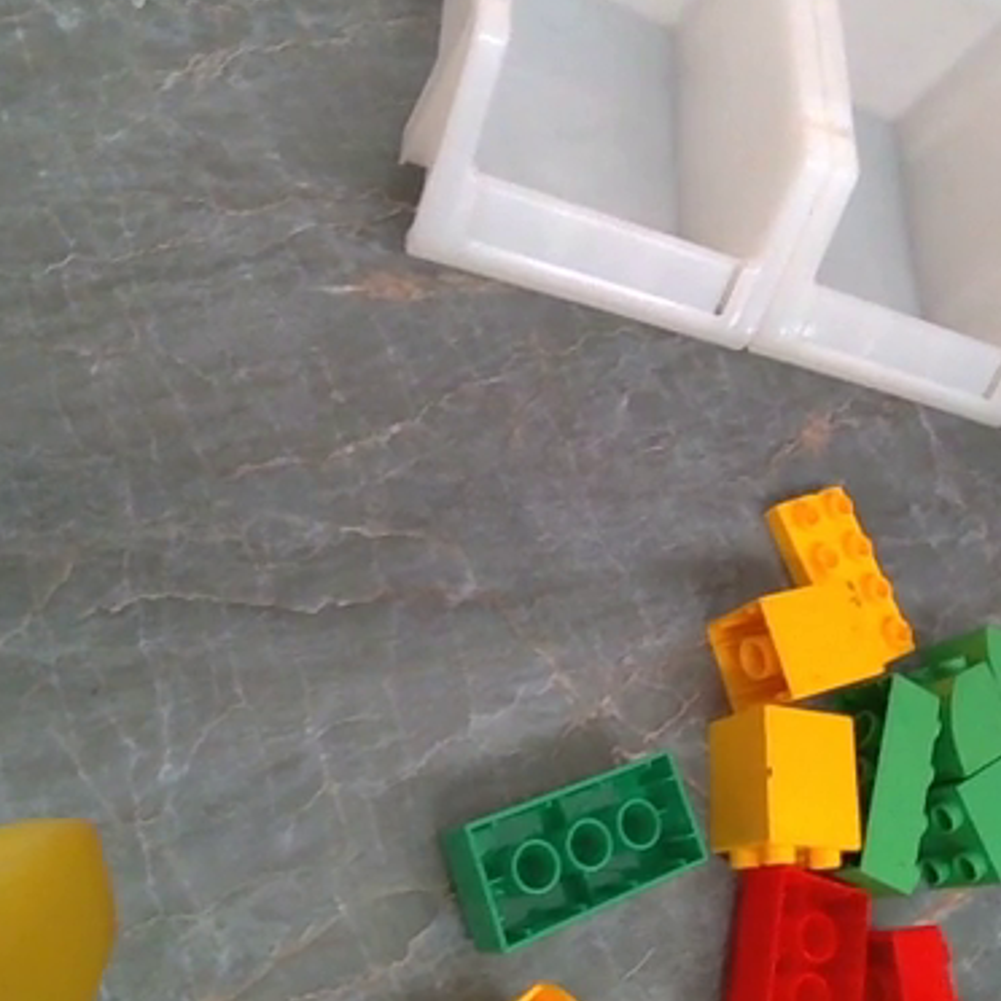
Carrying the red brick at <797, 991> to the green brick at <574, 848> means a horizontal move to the left in the frame.
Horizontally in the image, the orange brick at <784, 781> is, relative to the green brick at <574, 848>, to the right.
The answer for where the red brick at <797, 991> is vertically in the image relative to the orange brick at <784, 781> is down.
